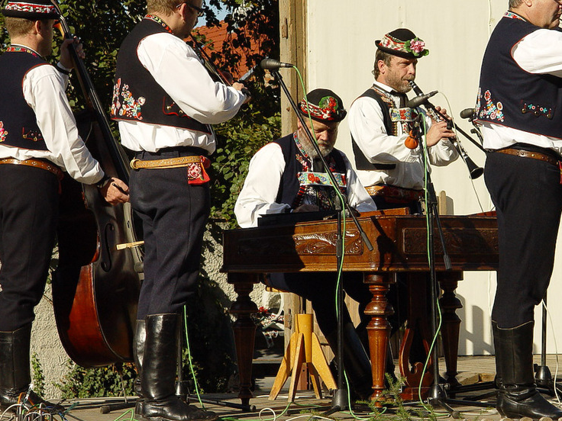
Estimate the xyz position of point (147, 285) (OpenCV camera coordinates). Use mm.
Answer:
(-541, 306, 8353)

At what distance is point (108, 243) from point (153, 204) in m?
1.11

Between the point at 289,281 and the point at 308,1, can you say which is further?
the point at 308,1

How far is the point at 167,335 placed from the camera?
8.17 m

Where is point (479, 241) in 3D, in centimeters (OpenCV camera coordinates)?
(89, 14, 926)

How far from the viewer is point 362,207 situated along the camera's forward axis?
10683 mm

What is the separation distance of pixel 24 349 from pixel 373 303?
1524 millimetres

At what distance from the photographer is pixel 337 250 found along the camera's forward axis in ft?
29.1

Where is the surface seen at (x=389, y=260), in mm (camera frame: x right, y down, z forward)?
(462, 214, 8769)

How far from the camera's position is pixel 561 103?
797 cm

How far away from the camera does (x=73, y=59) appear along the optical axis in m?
10.0

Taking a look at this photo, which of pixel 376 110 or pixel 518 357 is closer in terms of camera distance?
pixel 518 357

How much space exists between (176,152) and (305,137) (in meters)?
2.66

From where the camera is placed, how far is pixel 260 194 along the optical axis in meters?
10.7

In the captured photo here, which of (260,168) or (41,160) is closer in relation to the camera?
(41,160)

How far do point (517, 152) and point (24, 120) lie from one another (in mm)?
2164

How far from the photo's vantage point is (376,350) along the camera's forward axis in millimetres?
8983

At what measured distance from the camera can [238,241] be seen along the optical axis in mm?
10200

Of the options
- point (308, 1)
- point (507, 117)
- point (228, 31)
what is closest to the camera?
point (507, 117)

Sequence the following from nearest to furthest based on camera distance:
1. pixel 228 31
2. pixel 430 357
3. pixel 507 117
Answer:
pixel 507 117 → pixel 430 357 → pixel 228 31

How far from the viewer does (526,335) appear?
8124mm

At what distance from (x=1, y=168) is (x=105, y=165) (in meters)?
1.02

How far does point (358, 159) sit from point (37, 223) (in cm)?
286
